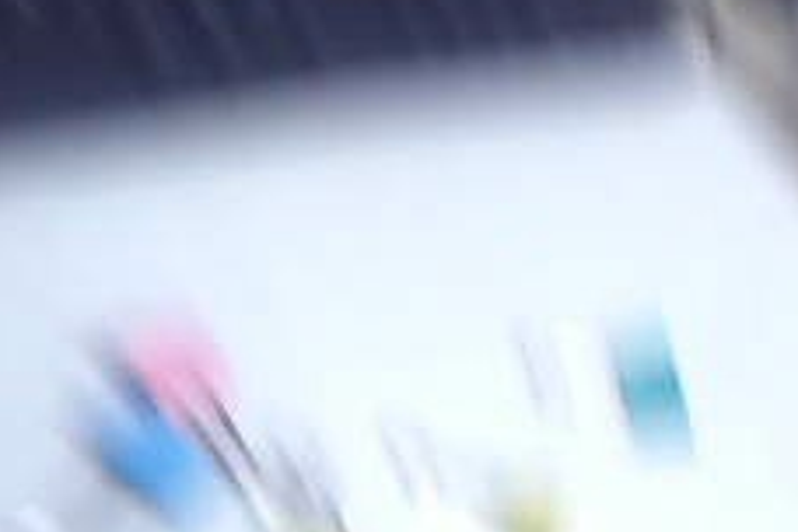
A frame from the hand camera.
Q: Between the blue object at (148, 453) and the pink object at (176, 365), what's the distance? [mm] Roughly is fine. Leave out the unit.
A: 29
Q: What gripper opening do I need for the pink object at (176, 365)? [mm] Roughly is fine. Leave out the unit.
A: 25
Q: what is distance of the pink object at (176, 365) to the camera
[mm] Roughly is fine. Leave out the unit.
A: 369
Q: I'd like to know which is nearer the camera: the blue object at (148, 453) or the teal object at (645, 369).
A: blue object
